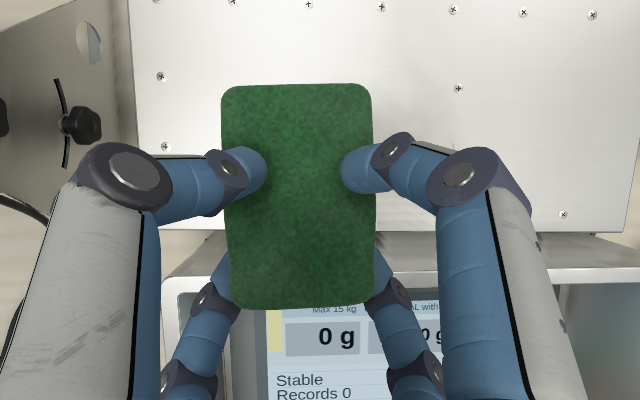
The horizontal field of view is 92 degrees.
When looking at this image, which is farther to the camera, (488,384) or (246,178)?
(246,178)

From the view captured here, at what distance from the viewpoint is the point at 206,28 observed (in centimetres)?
27.6

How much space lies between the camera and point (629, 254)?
10.70 inches

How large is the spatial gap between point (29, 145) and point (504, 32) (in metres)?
0.43

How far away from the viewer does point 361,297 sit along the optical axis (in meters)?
0.13

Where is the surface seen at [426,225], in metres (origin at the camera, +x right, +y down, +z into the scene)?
(0.107, 0.026, 0.314)

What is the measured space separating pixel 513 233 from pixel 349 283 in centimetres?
8.2

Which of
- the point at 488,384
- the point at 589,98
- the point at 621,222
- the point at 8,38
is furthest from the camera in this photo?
the point at 621,222

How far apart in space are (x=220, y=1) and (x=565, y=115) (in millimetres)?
339

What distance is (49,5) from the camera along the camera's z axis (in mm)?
366

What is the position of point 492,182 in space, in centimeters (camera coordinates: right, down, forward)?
(3.5, -0.4, 6.4)

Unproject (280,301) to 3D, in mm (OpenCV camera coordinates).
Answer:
(-16, 41, 126)

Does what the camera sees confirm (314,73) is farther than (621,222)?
No

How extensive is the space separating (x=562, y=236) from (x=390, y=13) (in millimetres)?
285

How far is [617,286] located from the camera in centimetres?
30.0

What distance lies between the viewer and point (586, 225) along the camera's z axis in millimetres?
322

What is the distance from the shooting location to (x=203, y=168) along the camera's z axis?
8.7 centimetres

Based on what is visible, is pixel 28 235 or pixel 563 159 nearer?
pixel 563 159

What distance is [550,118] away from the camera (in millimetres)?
302

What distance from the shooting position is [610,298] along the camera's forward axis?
1.009ft

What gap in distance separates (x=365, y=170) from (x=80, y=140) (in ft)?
1.02

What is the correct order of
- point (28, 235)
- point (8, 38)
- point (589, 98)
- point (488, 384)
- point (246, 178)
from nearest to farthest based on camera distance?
point (488, 384), point (246, 178), point (8, 38), point (589, 98), point (28, 235)

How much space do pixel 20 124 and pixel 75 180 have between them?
0.28 m
